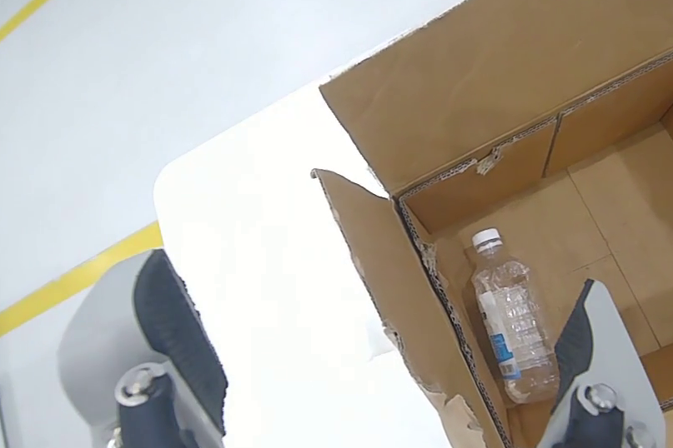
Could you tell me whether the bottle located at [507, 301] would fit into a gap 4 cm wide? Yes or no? no
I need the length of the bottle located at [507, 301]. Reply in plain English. Lengthwise, the bottle located at [507, 301] comes in at around 18.2 cm.
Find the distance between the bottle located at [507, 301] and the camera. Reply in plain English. Along the camera's viewing axis, the bottle located at [507, 301] is 41.4 cm out.
